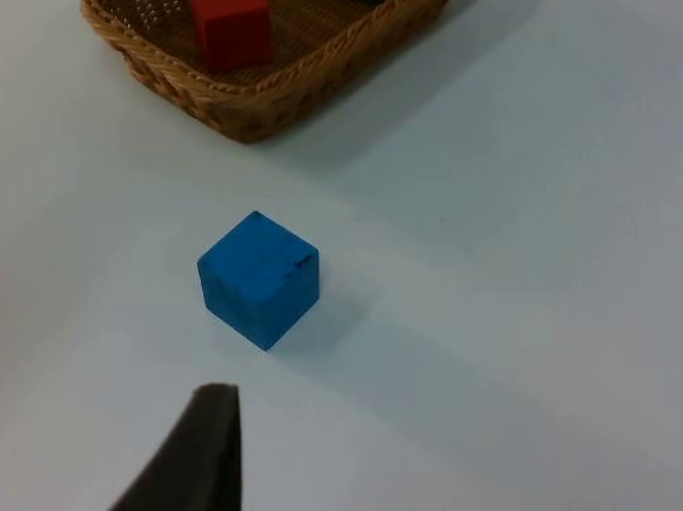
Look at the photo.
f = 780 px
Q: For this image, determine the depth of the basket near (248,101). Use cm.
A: Depth: 49.3 centimetres.
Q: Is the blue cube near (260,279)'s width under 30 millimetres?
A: No.
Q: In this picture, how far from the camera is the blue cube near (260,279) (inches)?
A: The camera is 16.5 inches from the blue cube near (260,279).
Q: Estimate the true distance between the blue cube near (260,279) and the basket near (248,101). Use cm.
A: The distance is about 13.0 centimetres.
